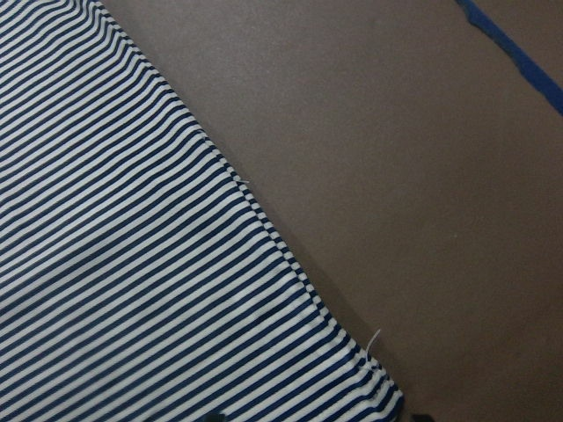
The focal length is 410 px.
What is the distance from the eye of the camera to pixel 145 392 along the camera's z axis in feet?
0.666

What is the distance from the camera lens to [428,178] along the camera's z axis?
0.212m

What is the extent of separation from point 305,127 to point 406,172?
0.060 meters

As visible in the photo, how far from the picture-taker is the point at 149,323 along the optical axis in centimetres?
21.0

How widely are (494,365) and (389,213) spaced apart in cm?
8.7

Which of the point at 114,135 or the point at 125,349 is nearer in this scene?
the point at 125,349

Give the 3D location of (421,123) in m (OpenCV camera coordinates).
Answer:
(0.075, -0.046, 0.219)

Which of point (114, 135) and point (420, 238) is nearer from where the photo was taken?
point (420, 238)

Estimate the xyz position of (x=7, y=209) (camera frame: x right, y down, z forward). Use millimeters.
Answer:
(-157, 0, 231)

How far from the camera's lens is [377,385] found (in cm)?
19.2

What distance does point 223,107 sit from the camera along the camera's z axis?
0.232 m

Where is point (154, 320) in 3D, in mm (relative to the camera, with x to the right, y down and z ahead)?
(-66, 57, 211)

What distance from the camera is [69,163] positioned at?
23.5 cm

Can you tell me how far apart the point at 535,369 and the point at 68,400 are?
0.229 m

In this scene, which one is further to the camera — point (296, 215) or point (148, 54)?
point (148, 54)

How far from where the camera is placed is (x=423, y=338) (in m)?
0.197

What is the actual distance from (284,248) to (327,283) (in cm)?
2.8

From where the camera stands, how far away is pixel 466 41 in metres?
0.225

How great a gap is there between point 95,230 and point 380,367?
0.165 metres

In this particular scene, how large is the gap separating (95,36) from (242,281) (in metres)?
0.176

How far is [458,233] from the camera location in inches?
8.09
